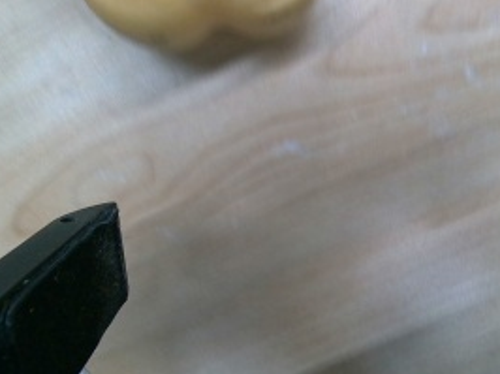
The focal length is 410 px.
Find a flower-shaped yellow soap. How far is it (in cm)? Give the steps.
Position in the image: (173, 14)
Edges: (100, 16), (301, 16)
Apparent span = 301 − 100 = 201 px
Physical span ≈ 4.1 cm
Depth = focal length × physical span / apparent span = 410 × 4.1 / 201 = 8.4 cm
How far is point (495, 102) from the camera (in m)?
0.11
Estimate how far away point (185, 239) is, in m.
0.12
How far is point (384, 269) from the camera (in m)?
0.12
